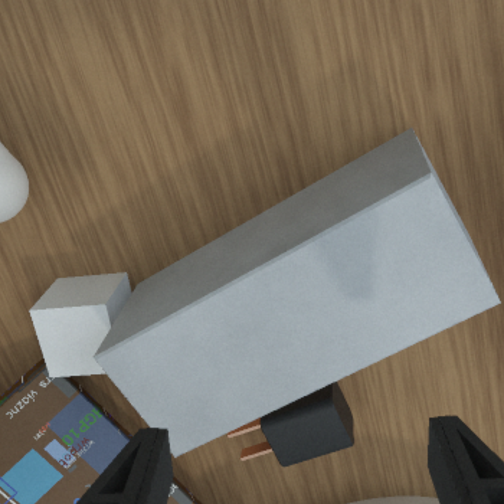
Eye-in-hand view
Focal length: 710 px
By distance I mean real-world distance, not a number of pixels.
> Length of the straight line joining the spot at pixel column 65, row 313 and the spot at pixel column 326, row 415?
0.105 meters
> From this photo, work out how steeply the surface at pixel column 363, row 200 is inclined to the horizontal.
89 deg
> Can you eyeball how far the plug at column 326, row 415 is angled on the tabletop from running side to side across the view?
25 deg
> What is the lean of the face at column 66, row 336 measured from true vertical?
90 deg
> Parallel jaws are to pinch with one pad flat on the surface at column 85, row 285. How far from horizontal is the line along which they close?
0 deg
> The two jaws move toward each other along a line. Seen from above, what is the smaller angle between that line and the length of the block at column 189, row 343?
29 deg
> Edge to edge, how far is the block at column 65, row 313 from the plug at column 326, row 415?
0.052 meters
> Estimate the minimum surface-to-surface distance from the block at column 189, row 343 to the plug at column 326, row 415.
0.022 meters
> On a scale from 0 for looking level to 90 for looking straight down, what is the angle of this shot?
67 deg
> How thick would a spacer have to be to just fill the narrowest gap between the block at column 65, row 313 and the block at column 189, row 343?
0.004 meters
